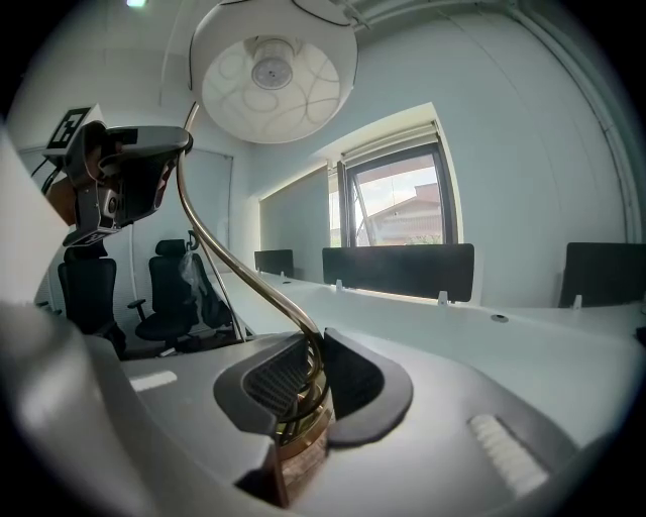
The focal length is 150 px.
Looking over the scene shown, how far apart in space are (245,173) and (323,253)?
1.783 meters

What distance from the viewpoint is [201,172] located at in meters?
1.432

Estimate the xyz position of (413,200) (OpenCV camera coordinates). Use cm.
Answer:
(60.0, -36.6, 88.8)

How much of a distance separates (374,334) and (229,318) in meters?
1.345

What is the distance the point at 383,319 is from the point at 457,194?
770 millimetres

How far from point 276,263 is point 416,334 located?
4.101ft

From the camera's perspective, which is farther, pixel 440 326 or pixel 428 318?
pixel 428 318

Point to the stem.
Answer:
(302,399)

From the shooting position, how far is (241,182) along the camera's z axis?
1809 millimetres

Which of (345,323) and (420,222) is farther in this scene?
(420,222)

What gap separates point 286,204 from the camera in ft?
5.090

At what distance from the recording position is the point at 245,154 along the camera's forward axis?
1.806 m

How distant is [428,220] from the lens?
2.744 ft

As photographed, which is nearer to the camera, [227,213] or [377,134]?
[377,134]

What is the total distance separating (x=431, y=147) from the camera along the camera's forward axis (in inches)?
28.54

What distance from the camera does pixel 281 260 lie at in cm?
132.2

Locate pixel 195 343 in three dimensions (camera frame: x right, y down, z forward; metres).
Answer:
(-1.293, 0.896, 1.158)

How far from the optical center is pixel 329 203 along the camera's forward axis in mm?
1170

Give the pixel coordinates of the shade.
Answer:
(272, 76)
